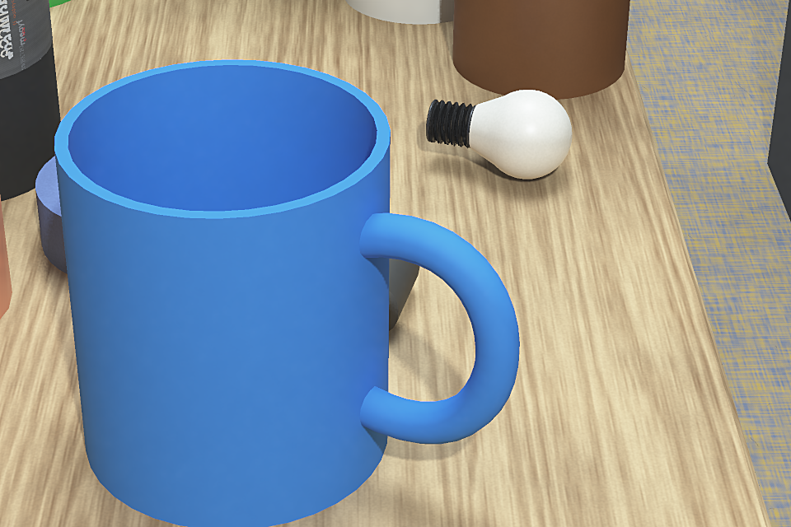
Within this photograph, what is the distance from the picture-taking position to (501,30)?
1.979 ft

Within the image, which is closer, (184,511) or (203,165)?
(184,511)

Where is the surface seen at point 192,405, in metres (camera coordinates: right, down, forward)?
(-0.045, 0.032, 0.407)

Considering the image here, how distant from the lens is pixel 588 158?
57.8 cm

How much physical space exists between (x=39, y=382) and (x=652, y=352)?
16.2 cm

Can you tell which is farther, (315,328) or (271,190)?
(271,190)

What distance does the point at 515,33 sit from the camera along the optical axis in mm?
601

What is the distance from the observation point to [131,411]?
0.415 metres

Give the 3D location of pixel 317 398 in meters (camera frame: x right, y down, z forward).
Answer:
(-0.018, 0.031, 0.414)

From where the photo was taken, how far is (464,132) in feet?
1.841

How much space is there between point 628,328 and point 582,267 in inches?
1.27

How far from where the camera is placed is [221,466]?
41.6 cm

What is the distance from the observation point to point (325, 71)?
629 mm

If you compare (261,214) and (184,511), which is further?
(184,511)

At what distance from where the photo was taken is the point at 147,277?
0.392 m

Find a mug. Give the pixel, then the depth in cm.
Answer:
(250,302), 39.3 cm

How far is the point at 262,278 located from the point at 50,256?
14.9 cm

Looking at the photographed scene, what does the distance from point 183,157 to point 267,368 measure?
7.4 centimetres
